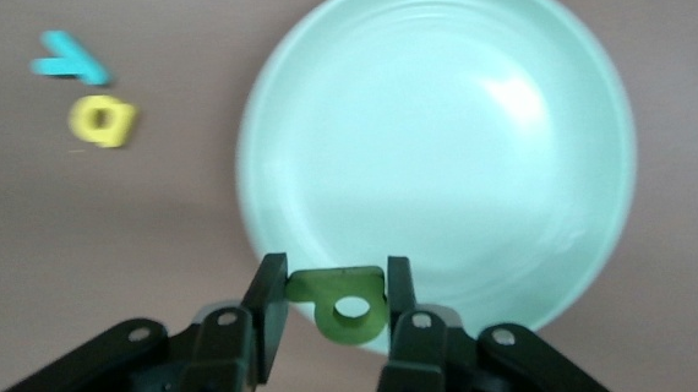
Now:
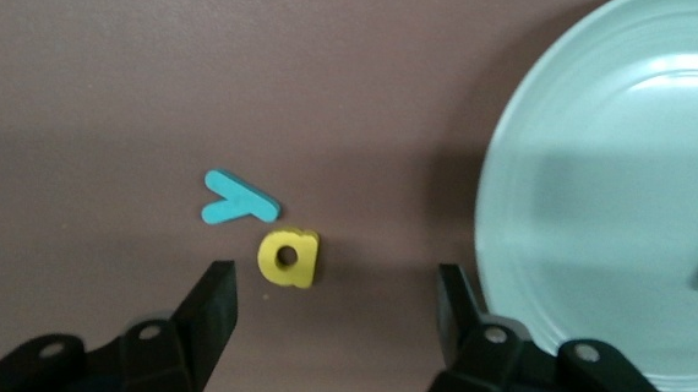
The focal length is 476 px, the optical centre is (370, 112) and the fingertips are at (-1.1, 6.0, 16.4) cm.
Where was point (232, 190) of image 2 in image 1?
[69, 51]
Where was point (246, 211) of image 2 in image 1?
[76, 72]
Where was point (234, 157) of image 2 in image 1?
[81, 25]
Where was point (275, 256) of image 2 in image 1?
[89, 116]
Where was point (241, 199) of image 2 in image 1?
[76, 61]
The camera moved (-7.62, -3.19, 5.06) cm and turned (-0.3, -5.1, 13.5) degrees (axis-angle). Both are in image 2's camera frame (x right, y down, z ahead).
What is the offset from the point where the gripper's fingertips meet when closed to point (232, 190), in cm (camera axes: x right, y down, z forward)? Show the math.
Match in image 1: (69, 51)
Lens distortion: small
Corrected for the turn = (69, 51) rotated by (0.3, 5.1, -13.5) degrees = (119, 115)
Parallax in x = 119 - 232 = -113 px
Pixels from centre = 119 - 370 = -251 px
Depth = (focal length · move right - pixels from centre · move ahead) / parallax = (476 · (-7.62) - (-251) · 5.06) / (-113) = (-3627.12 - (-1270.06)) / (-113) = -2357.06 / (-113) = 20.9 cm
Right of the camera = (x - centre x) · depth / focal length = (232 - 370) · 20.9 / 476 = -6.1 cm
Down from the camera = (y - centre y) · depth / focal length = (190 - 112) · 20.9 / 476 = 3.4 cm
Offset = (right, down, depth) - fingertips = (-6.1, 3.4, 20.9) - (-1.1, 6.0, 16.4) = (-5.0, -2.6, 4.5) cm
Between the fingers? no
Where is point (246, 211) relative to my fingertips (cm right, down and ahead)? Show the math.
Match in image 1: (76, 72)
Lens distortion: small
Corrected for the turn = (76, 72) rotated by (0.3, 5.1, -13.5) degrees = (130, 133)
Parallax in x = 130 - 246 = -116 px
Pixels from centre = 130 - 370 = -240 px
Depth = (focal length · move right - pixels from centre · move ahead) / parallax = (476 · (-7.62) - (-240) · 5.06) / (-116) = (-3627.12 - (-1214.4)) / (-116) = -2412.72 / (-116) = 20.8 cm
Right of the camera = (x - centre x) · depth / focal length = (246 - 370) · 20.8 / 476 = -5.4 cm
Down from the camera = (y - centre y) · depth / focal length = (211 - 112) · 20.8 / 476 = 4.3 cm
Offset = (right, down, depth) - fingertips = (-5.4, 4.3, 20.8) - (-1.1, 6.0, 16.4) = (-4.3, -1.7, 4.4) cm
Between the fingers? no
